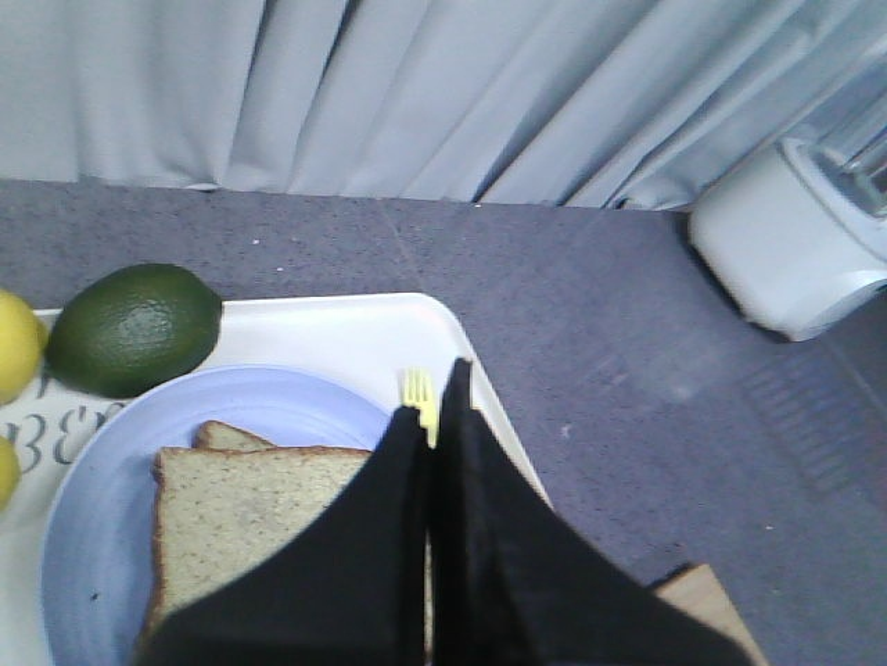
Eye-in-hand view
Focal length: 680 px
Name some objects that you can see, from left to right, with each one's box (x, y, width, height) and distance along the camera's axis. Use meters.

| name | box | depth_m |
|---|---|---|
| white curtain | [0, 0, 887, 208] | 0.629 |
| white tray | [0, 294, 543, 372] | 0.492 |
| yellow lemon | [0, 290, 47, 114] | 0.316 |
| yellow lemon | [0, 437, 21, 74] | 0.299 |
| blue plate | [40, 365, 349, 301] | 0.319 |
| bread slice | [146, 447, 224, 187] | 0.316 |
| bread slice | [193, 420, 84, 32] | 0.369 |
| white appliance | [689, 139, 198, 202] | 0.787 |

